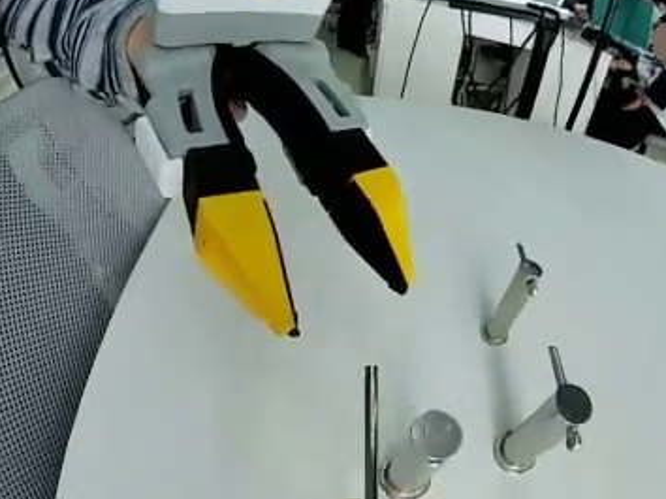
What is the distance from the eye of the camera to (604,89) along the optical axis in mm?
1951

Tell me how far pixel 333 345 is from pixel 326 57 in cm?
15.8

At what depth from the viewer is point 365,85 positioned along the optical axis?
2.654 meters

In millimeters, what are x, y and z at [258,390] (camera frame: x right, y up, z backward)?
(-41, -75, -204)

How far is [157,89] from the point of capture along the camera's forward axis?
136 mm

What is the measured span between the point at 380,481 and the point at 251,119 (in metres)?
0.411

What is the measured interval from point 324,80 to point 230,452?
0.605 feet

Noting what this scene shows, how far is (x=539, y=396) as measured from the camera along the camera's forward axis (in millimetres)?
203

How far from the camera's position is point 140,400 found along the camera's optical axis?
196 mm

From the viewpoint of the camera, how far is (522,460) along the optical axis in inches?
6.39

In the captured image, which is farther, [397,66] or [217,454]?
[397,66]

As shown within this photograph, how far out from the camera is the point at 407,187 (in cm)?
35.2

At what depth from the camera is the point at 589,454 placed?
0.173 metres

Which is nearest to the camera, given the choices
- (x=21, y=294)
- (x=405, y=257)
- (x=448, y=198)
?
(x=405, y=257)

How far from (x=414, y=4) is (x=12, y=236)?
199.9 cm

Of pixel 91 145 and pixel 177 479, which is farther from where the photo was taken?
pixel 91 145

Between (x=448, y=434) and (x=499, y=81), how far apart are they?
272.6cm

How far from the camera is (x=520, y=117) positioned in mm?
775

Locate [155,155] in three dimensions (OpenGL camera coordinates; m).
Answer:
(-0.062, 0.035, -0.129)

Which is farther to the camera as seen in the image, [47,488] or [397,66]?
[397,66]

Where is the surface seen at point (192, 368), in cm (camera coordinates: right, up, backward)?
(-8.2, -6.6, -21.3)

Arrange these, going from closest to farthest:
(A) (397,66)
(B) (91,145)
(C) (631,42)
(B) (91,145), (C) (631,42), (A) (397,66)

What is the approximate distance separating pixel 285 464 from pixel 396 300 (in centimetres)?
12.5
